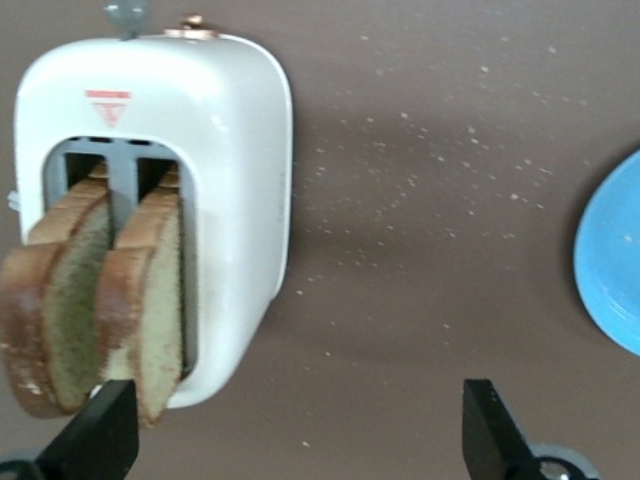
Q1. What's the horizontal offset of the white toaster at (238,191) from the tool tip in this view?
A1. With respect to the gripper tips, the lateral displacement of the white toaster at (238,191) is 4.4 centimeters left.

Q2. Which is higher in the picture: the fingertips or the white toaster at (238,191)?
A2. The white toaster at (238,191) is higher in the picture.

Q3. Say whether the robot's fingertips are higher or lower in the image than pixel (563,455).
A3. In the image, the robot's fingertips appear higher than pixel (563,455).

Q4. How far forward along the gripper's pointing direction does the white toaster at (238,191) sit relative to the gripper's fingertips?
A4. Ignoring sideways offset, the white toaster at (238,191) is ahead of the fingertips along the gripper's axis by 14.7 centimeters.

